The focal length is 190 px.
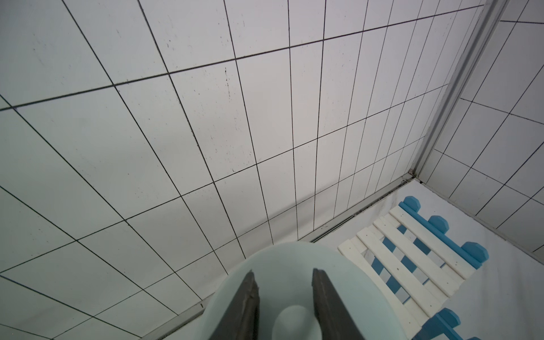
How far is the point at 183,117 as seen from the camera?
23.6 cm

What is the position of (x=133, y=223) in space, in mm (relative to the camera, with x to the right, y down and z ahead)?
(-217, 74, 280)

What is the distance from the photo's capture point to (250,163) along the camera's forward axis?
324mm

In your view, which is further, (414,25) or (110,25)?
(414,25)

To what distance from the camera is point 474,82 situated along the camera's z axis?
47.4cm

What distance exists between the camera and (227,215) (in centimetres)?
36.4

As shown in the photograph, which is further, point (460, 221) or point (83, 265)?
point (460, 221)

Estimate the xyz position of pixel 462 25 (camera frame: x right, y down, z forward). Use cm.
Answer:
(38.0, -28.4, 39.7)

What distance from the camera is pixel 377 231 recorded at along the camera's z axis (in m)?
0.254

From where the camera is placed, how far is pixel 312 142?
0.370m

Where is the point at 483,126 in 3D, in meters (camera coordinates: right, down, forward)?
(0.523, -0.107, 0.491)

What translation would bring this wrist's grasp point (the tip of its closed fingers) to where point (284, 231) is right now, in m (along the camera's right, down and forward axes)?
(0.012, 0.096, 0.396)

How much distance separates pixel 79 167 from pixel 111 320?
1.026ft

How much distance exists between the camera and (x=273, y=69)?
25.8 cm

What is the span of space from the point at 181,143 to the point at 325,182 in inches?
13.05

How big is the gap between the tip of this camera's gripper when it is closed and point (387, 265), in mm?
186

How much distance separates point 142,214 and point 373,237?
1.067 ft

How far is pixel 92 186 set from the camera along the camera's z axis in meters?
0.230

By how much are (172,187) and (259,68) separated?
0.200m

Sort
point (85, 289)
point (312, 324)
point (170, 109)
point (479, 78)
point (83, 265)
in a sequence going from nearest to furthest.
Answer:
1. point (312, 324)
2. point (170, 109)
3. point (83, 265)
4. point (85, 289)
5. point (479, 78)

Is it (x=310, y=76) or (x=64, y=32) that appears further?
(x=310, y=76)

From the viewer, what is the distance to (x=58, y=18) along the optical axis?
0.155 m

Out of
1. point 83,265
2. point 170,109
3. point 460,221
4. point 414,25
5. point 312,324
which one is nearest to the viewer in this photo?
point 312,324

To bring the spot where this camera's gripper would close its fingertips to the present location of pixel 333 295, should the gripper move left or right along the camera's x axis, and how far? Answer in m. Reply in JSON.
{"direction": "right", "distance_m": 0.021}

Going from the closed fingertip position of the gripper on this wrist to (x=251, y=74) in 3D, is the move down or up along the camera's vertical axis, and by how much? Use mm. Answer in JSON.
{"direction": "up", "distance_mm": 168}

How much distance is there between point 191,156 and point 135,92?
0.094 meters

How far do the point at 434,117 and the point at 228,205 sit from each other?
0.617m
